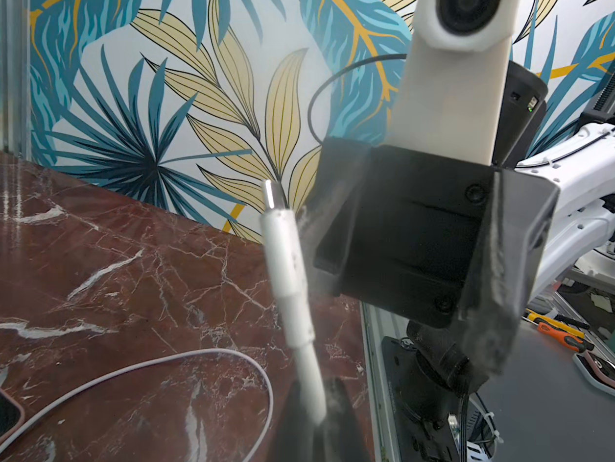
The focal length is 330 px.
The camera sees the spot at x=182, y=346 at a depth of 15.7 in.
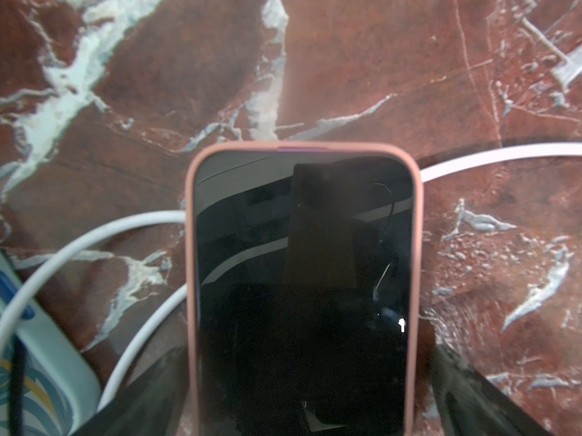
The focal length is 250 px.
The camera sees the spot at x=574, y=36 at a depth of 3.3 in.
